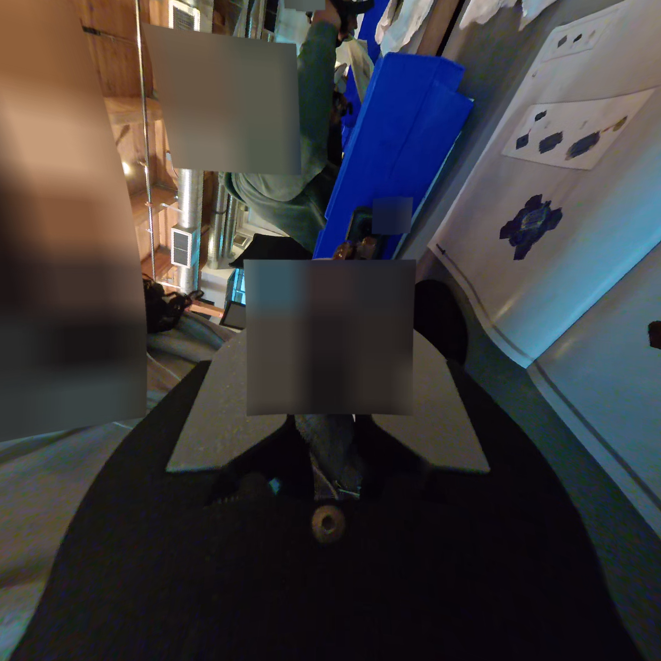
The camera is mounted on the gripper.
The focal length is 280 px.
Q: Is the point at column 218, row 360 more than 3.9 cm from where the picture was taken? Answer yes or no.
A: yes
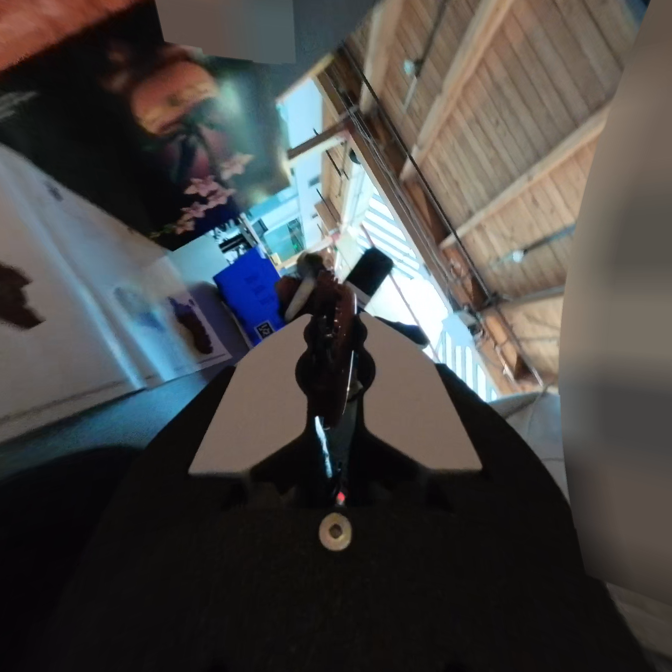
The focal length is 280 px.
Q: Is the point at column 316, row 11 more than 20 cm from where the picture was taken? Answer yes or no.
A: yes
